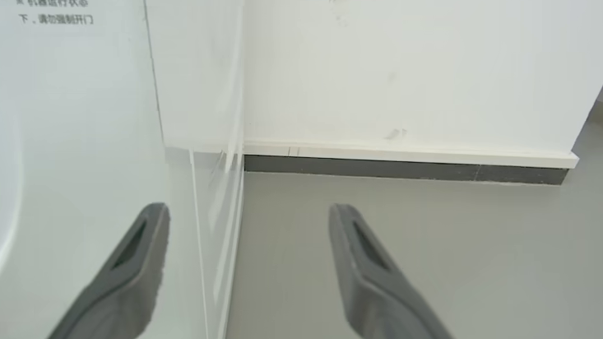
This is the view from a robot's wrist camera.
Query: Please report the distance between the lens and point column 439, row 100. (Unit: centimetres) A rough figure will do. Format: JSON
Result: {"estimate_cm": 83}
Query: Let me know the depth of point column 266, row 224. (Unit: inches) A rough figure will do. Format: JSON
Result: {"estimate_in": 30}
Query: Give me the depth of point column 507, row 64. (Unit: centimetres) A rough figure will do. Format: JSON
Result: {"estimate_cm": 80}
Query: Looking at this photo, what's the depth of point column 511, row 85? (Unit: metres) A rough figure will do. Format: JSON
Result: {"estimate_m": 0.82}
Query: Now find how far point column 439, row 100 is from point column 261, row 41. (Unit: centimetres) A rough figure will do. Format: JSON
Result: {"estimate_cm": 36}
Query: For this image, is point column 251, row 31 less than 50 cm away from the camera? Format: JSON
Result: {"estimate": false}
